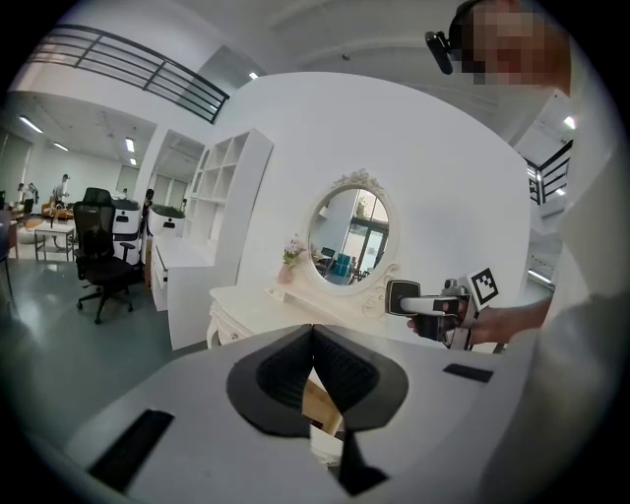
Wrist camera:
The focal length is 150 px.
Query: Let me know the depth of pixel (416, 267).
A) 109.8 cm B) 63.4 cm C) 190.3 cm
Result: B)
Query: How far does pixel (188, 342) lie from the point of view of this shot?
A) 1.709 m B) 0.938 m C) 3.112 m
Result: B)
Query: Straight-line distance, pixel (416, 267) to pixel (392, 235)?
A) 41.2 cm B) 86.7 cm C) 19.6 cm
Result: C)
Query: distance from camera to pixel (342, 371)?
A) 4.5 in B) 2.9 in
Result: B)
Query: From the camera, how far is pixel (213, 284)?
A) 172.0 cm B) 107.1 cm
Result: B)
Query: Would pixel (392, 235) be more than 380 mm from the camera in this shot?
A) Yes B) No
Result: A)
